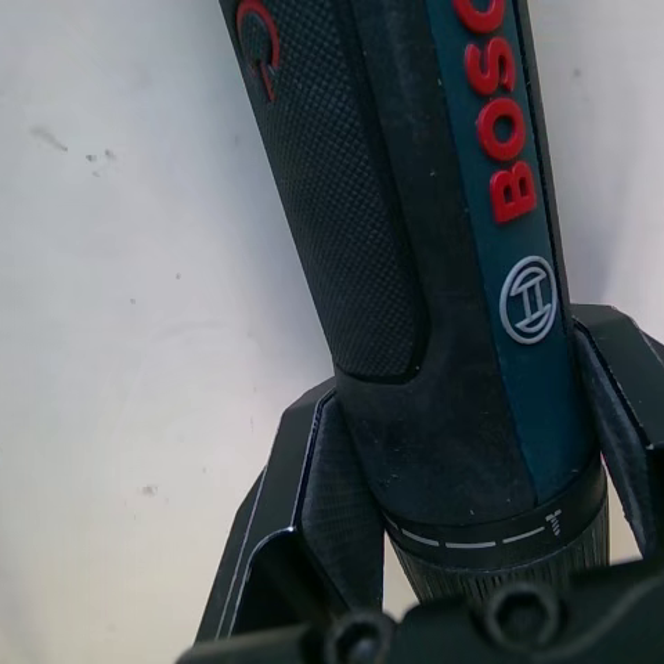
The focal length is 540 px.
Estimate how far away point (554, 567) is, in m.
0.078
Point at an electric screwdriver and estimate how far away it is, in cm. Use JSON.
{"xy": [399, 107], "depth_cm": 5.9}
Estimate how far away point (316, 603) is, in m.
0.066
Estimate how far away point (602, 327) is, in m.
0.081
